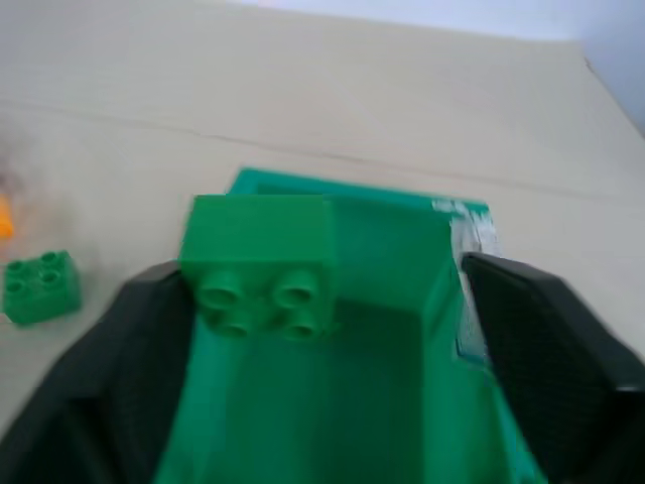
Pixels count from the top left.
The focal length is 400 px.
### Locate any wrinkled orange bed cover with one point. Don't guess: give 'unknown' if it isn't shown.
unknown

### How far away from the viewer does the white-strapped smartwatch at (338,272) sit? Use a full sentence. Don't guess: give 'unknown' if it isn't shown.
unknown

### For this image, determine the depth of the green block at (260,263). Use a full sentence. Don't guess: give 'unknown' if it isn't shown.
Measured from the camera, the green block at (260,263) is 3.2in away.

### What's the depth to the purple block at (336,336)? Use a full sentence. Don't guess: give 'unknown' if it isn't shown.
unknown

